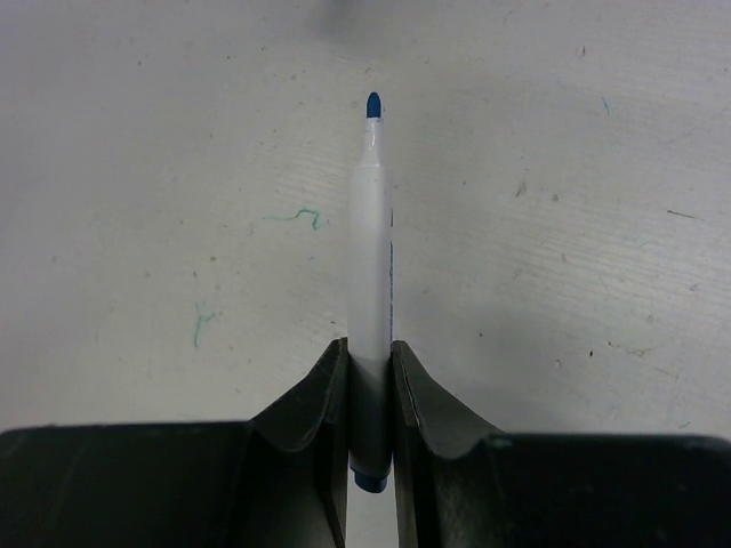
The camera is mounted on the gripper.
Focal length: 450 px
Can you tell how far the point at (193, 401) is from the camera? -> 25.6 centimetres
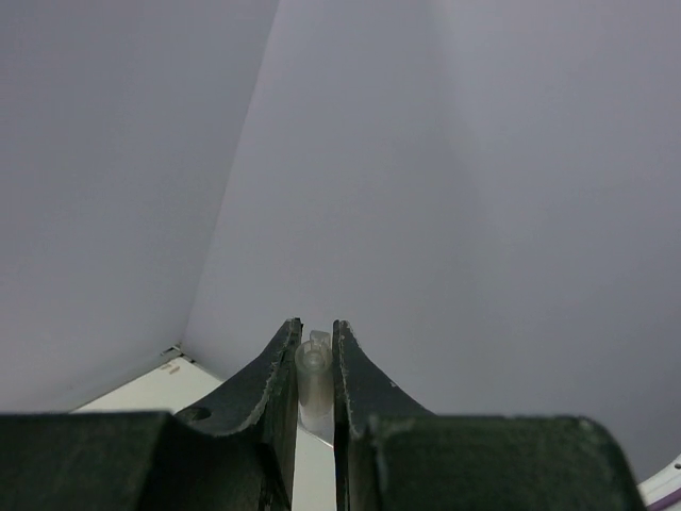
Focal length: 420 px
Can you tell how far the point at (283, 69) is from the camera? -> 77.8 centimetres
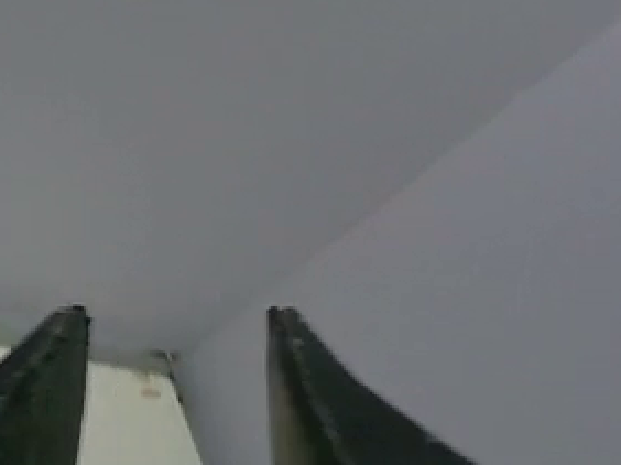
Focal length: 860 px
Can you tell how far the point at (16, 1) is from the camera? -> 52.4 centimetres
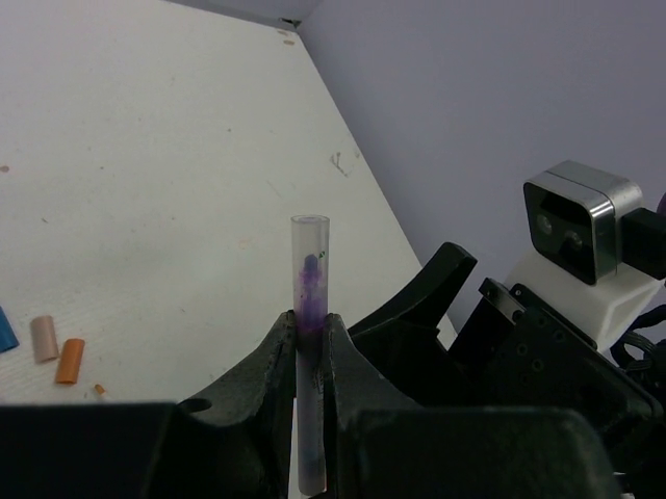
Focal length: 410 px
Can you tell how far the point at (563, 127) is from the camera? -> 60.7 centimetres
